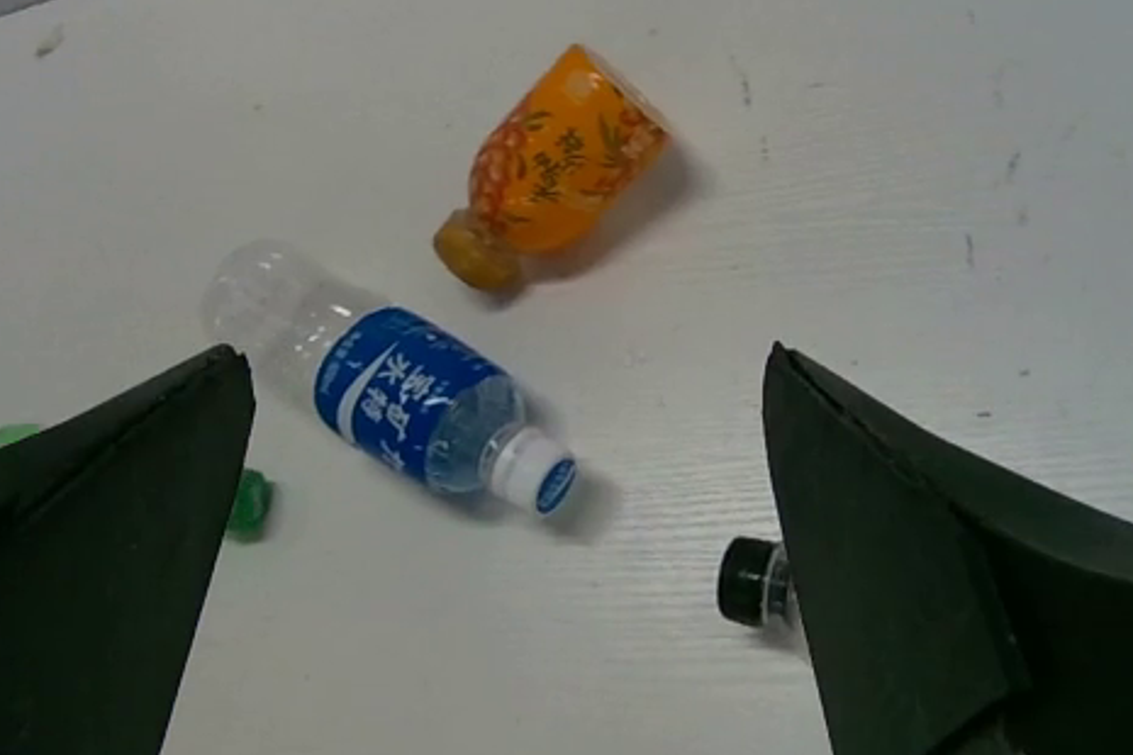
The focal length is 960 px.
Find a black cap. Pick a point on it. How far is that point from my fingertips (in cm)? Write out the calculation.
Where the fingertips would meet: pixel (505, 369), depth ≈ 14.9 cm
Black cap: pixel (744, 571), depth ≈ 33.0 cm
Ahead = object depth − fingertip depth = 33.0 − 14.9 = 18.1 cm
Right of the fingertips ≈ 7.5 cm
Down from the fingertips ≈ 9.0 cm
Straight-line distance = √(ahead² + right² + down²) = √(18.1² + 7.5² + 9.0²) = 21.6 cm
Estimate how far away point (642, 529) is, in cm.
39.1
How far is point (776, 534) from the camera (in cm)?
36.9
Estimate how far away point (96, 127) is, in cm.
67.8
